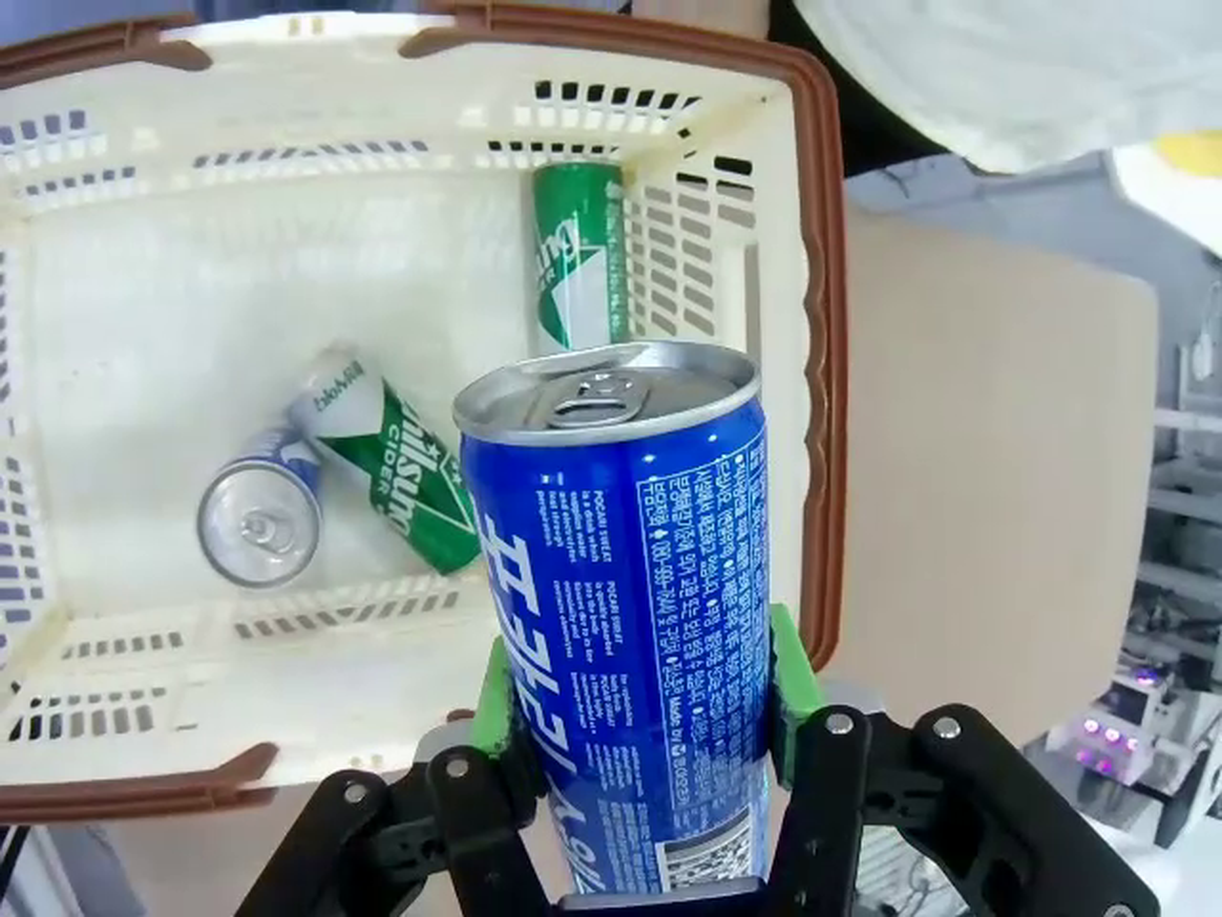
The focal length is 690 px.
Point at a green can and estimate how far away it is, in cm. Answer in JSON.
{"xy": [579, 195], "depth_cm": 36.1}
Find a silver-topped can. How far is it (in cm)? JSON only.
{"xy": [260, 514], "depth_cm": 24.8}
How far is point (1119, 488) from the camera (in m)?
0.73
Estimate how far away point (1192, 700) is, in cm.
193.6
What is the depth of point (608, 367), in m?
0.12
